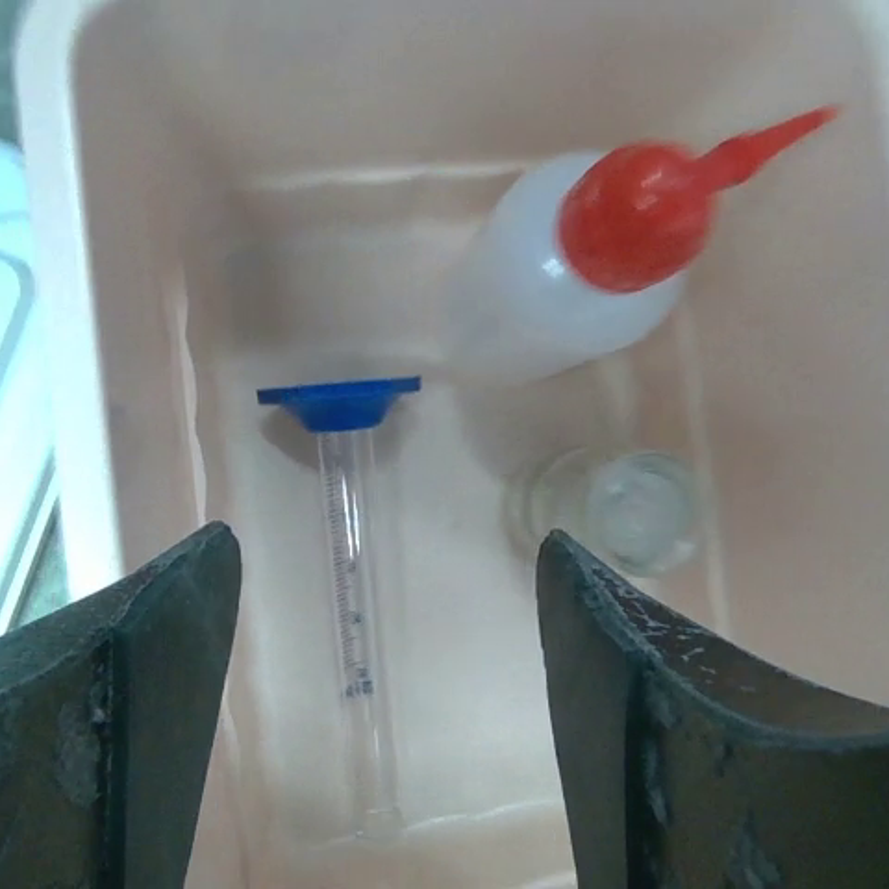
Shifting the blue-capped thin tube near column 349, row 558 which way, right or left in the camera view, would widen the horizontal gap between it and the red-nozzled squeeze bottle near column 584, row 250?
left

Which of the blue-capped thin tube near column 349, row 558 or the red-nozzled squeeze bottle near column 584, row 250 would come nearer the other if slid rightward in the camera's view?
the blue-capped thin tube

